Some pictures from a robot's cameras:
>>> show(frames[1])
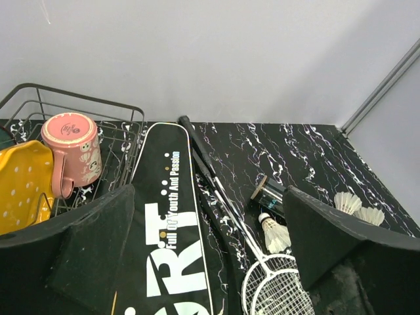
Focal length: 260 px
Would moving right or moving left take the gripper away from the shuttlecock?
left
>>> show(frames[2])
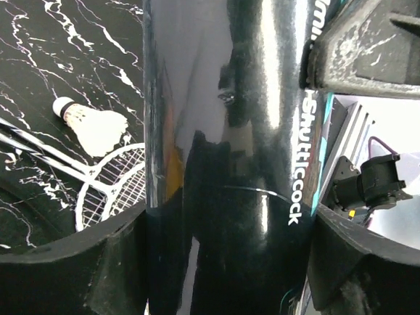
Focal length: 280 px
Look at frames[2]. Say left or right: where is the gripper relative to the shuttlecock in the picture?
right
